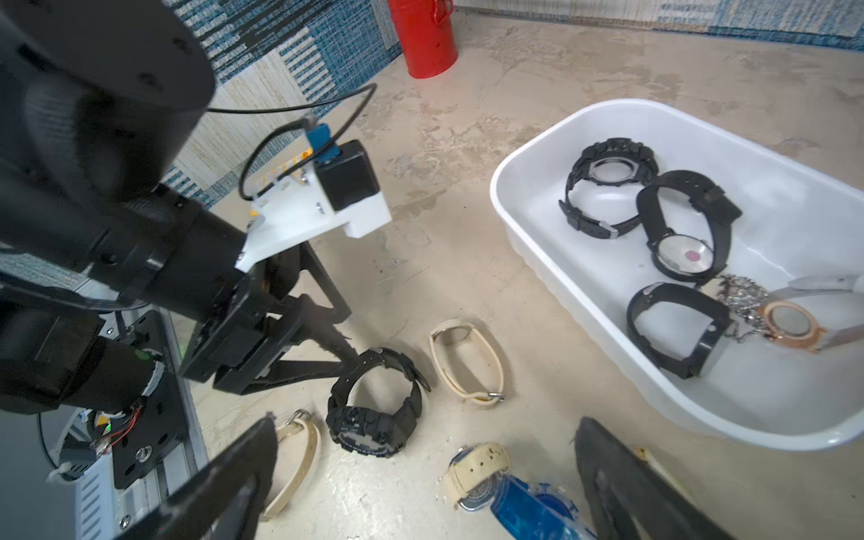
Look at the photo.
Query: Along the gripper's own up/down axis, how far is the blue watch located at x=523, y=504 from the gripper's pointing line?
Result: 7.8 cm down
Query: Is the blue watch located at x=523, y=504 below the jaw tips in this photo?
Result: yes
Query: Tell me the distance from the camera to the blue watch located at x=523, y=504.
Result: 15.1 cm
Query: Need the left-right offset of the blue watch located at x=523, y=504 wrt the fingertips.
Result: 4.7 cm right
